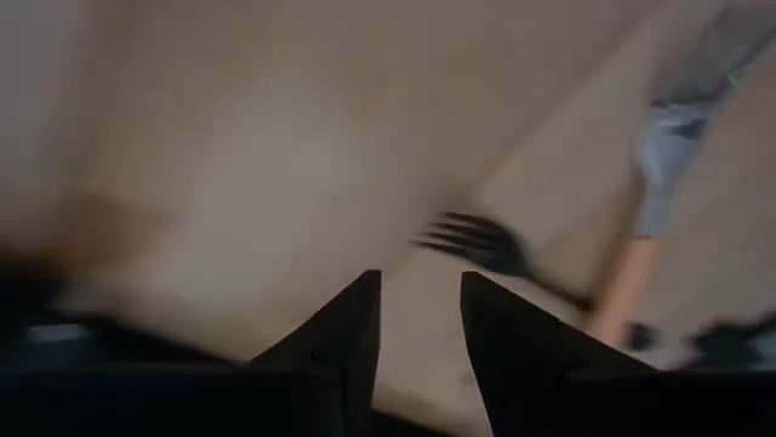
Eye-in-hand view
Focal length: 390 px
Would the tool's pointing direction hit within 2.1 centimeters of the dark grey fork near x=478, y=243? No.
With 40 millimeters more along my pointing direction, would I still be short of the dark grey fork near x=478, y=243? Yes.
